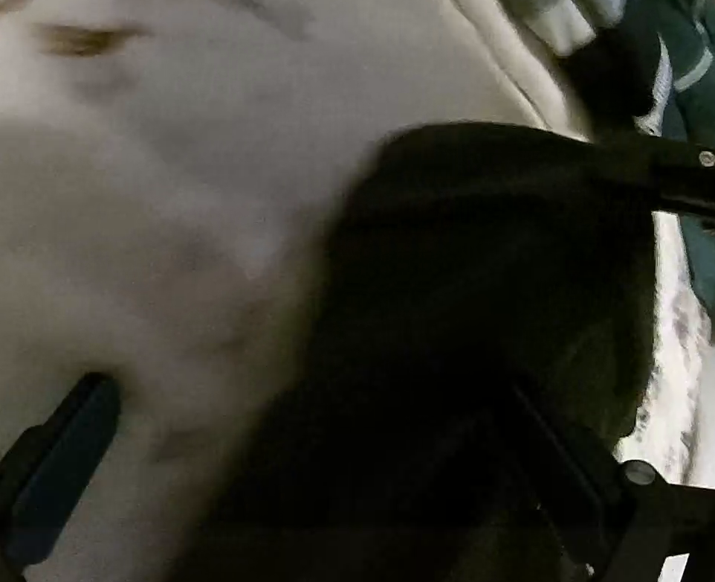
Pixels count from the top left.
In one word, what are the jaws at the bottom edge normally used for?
Gripping

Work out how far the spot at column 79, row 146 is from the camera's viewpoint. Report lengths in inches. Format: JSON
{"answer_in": 4.2}

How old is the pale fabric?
I can't tell the fabric's age from a photo.

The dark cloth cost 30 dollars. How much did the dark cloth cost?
30 dollars

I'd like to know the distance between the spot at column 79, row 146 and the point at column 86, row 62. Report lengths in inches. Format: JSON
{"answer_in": 1.1}

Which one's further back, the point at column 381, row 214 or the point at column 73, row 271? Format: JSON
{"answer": "point at column 381, row 214"}

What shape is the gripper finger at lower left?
Long with a rounded tip

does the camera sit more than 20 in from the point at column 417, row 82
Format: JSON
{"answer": false}

